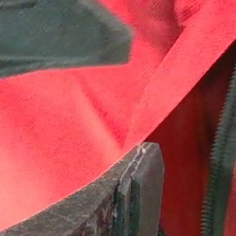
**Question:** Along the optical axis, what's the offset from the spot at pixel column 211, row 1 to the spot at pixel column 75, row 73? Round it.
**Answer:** It's 6 centimetres farther away.

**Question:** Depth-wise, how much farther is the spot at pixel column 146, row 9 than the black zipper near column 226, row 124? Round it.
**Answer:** Something like 4 centimetres.

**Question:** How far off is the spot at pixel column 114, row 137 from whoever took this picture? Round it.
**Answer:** It's about 21 centimetres away.

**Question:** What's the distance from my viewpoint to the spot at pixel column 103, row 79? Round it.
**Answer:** It's about 22 centimetres away.

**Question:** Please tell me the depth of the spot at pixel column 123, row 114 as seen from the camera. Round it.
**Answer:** I'd estimate 21 centimetres.

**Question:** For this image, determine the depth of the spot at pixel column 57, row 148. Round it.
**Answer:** Maybe 22 centimetres.

